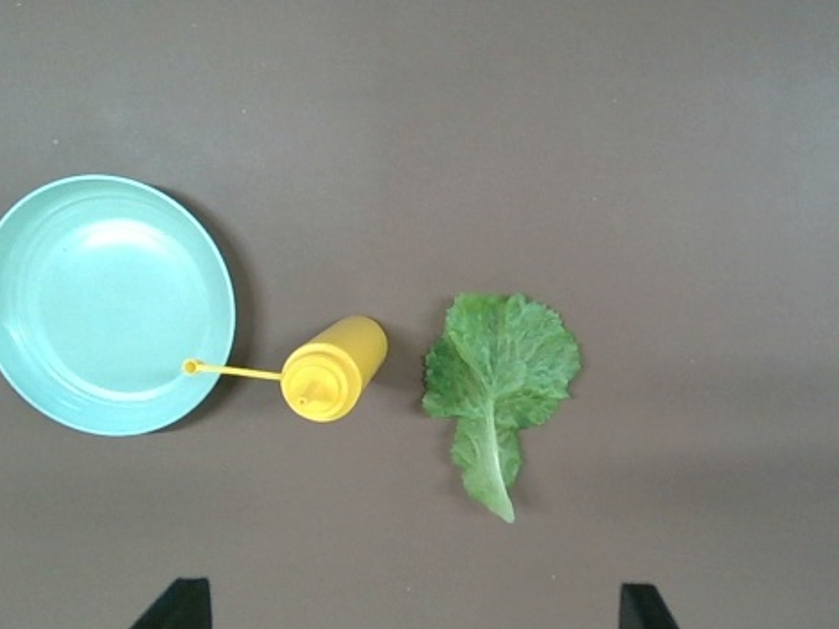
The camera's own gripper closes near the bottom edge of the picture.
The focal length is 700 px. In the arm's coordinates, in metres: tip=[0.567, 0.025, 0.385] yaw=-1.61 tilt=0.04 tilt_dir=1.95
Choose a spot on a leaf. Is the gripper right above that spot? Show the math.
Leaf: at (502, 369)
Going straight down, the gripper lands at: (466, 360)
Gap right in the picture ≈ 0.026 m
Gap up in the picture ≈ -0.007 m
Picture right, in the arm's axes = (cos(yaw), sin(yaw)) = (cos(-1.61), sin(-1.61)) = (-0.039, -0.999)
Picture up, in the arm's axes = (-sin(yaw), cos(yaw)) = (0.999, -0.039)
Move = gap right * picture right + gap up * picture up = 0.026 * (-0.039, -0.999) + (-0.007) * (0.999, -0.039) = (-0.008, -0.026) m
New position = tip + move = (0.567, 0.025) + (-0.008, -0.026) = (0.559, -0.001) m
Distance to move = sqrt((-0.008)^2 + (-0.026)^2) = 0.027 m
Lined up (within 0.02 m)? 0.027 >= 0.02, so no
